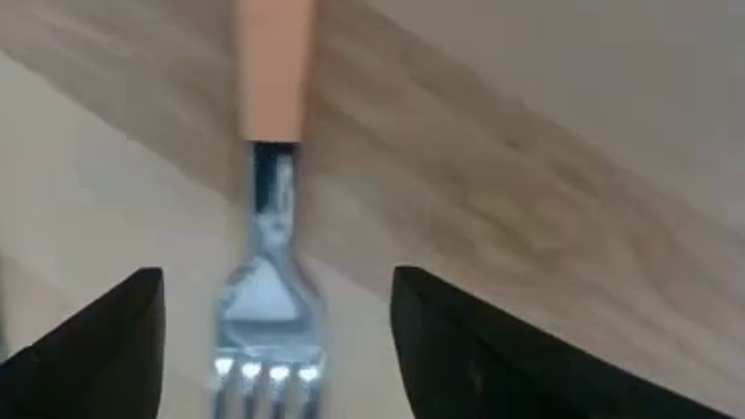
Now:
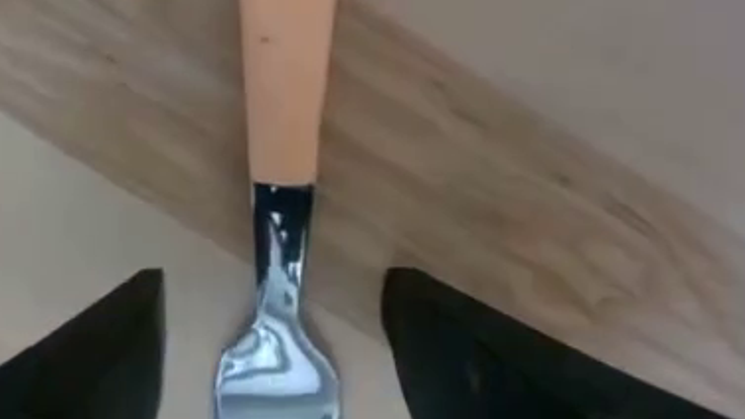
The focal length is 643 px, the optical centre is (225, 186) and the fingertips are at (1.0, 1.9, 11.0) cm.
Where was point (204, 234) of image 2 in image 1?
[208, 185]
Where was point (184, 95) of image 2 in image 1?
[194, 66]
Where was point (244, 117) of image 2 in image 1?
[238, 84]
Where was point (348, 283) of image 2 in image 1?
[331, 230]
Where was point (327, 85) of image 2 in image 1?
[310, 58]
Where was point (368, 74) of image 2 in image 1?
[348, 50]
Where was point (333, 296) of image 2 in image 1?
[318, 242]
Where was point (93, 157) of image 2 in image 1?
[115, 116]
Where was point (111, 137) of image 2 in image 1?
[132, 100]
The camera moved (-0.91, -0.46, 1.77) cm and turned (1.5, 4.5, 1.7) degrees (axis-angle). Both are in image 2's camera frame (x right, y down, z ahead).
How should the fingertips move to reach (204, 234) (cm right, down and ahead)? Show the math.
Match in image 1: (208, 185)
Lens distortion: small
Without the rotation = (208, 185) rotated by (-1.5, -4.5, -1.7) degrees = (157, 203)
Disparity in x = 157 - 204 = -47 px
Pixels from centre = 157 - 225 = -68 px
Depth = (focal length * move right - pixels from centre * move ahead) / disparity = (643 * (-0.91) - (-68) * 1.77) / (-47) = (-585.13 - (-120.36)) / (-47) = -464.77 / (-47) = 9.9 cm
Right of the camera = (x - centre x) * depth / focal length = (204 - 225) * 9.9 / 643 = -0.3 cm
Down from the camera = (y - centre y) * depth / focal length = (234 - 186) * 9.9 / 643 = 0.7 cm
Offset = (right, down, depth) - fingertips = (-0.3, 0.7, 9.9) - (1.0, 1.9, 11.0) = (-1.3, -1.2, -1.1) cm
Would the fingertips close on that exact spot? maybe
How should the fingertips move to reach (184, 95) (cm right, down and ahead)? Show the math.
Match in image 1: (194, 66)
Lens distortion: small
Without the rotation = (194, 66) rotated by (-1.5, -4.5, -1.7) degrees = (140, 84)
Disparity in x = 140 - 184 = -44 px
Pixels from centre = 140 - 225 = -85 px
Depth = (focal length * move right - pixels from centre * move ahead) / disparity = (643 * (-0.91) - (-85) * 1.77) / (-44) = (-585.13 - (-150.45)) / (-44) = -434.68 / (-44) = 9.9 cm
Right of the camera = (x - centre x) * depth / focal length = (184 - 225) * 9.9 / 643 = -0.6 cm
Down from the camera = (y - centre y) * depth / focal length = (95 - 186) * 9.9 / 643 = -1.4 cm
Offset = (right, down, depth) - fingertips = (-0.6, -1.4, 9.9) - (1.0, 1.9, 11.0) = (-1.6, -3.3, -1.1) cm
Would the fingertips close on that exact spot? no
